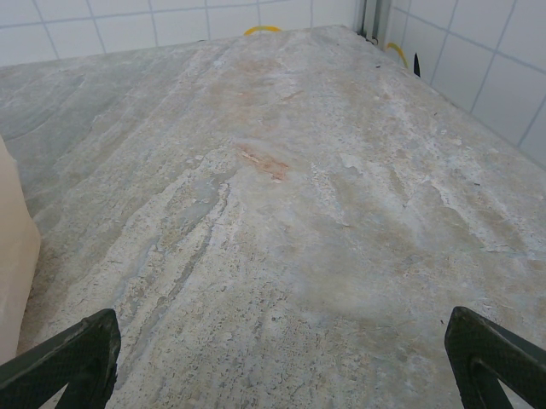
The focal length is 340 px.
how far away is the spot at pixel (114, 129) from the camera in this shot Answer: 287 millimetres
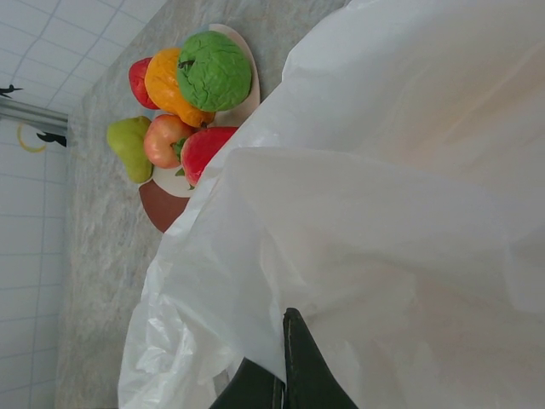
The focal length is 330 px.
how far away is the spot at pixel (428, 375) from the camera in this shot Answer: 190 millimetres
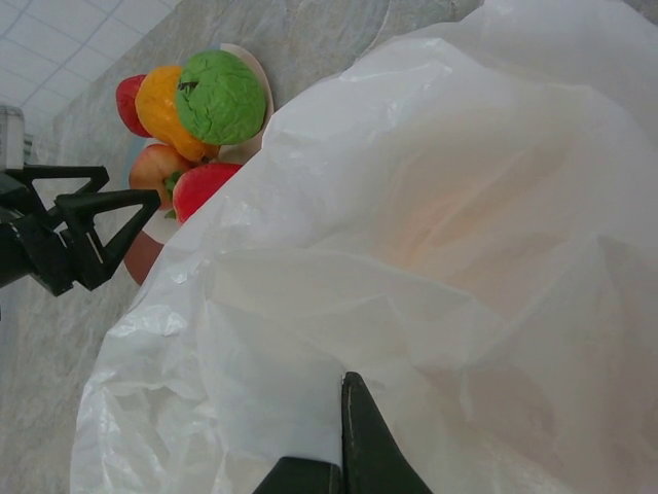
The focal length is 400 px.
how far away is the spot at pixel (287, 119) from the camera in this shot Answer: 220 millimetres
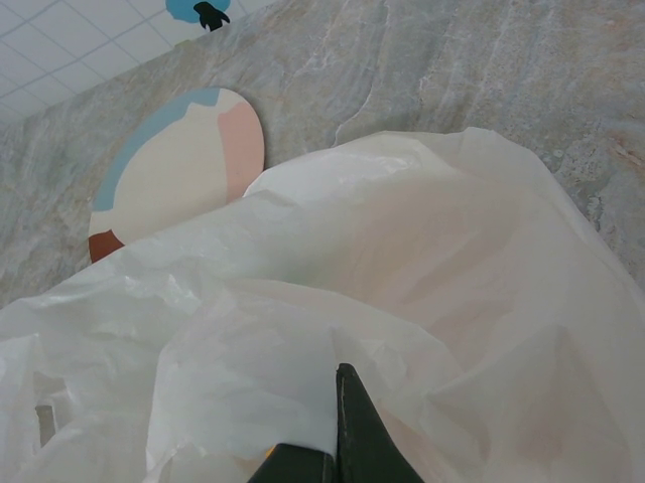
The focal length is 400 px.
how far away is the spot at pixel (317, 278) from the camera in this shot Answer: 263 millimetres
